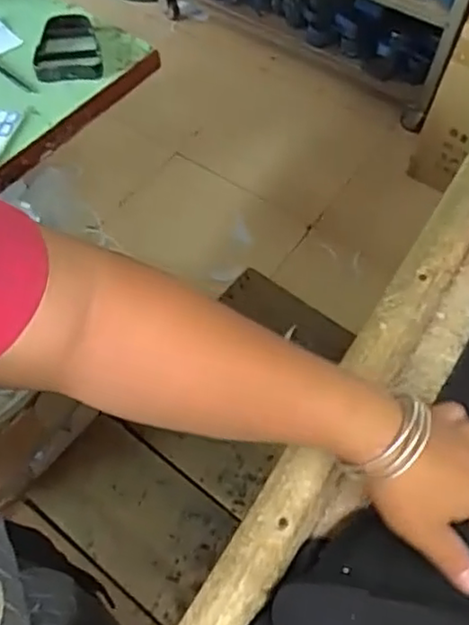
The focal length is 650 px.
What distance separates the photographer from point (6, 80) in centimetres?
103.6

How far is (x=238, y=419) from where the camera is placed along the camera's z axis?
1.346 ft

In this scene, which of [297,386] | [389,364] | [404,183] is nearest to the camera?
[297,386]

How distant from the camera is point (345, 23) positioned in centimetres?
186.3

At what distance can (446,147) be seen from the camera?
1830 mm

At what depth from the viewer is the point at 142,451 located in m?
1.402

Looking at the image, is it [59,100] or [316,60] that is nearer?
[59,100]

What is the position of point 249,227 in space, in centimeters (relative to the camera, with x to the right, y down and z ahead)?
(4.4, -25.3, 192.7)

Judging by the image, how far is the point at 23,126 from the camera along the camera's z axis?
1.014 metres

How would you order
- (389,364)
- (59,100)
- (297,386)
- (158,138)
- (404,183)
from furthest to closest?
(404,183), (158,138), (59,100), (389,364), (297,386)

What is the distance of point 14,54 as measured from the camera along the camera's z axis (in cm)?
105.7

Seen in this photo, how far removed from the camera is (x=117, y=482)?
1350 millimetres

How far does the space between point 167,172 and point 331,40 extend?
668 mm

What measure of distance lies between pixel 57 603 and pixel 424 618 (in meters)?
0.283

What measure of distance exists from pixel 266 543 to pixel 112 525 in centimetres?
95.6

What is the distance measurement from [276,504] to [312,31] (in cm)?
184.9

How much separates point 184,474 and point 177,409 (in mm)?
1023

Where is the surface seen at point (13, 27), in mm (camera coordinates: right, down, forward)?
(-379, -489, 1090)

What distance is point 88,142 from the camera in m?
1.705

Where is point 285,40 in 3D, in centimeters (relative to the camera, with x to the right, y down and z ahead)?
(16.2, -86.7, 203.2)

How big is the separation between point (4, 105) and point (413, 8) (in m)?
1.214

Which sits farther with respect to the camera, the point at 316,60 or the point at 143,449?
the point at 316,60

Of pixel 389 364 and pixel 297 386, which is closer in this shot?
pixel 297 386
